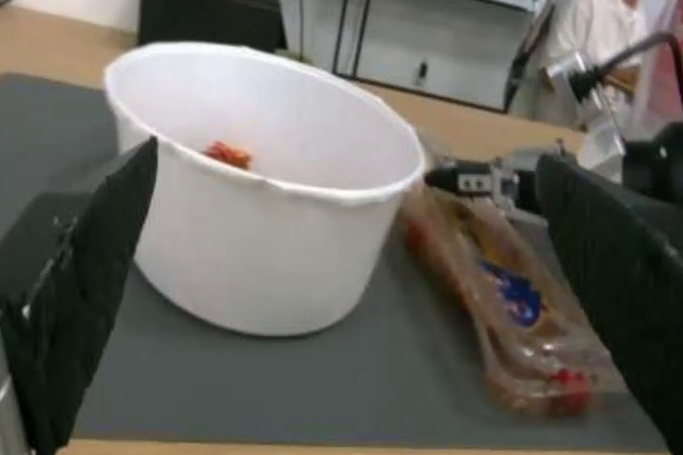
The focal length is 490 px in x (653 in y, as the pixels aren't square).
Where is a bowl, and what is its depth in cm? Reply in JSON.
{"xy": [267, 188], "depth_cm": 26.2}
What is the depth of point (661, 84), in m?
0.511
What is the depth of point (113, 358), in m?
0.279
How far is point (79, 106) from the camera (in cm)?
51.4
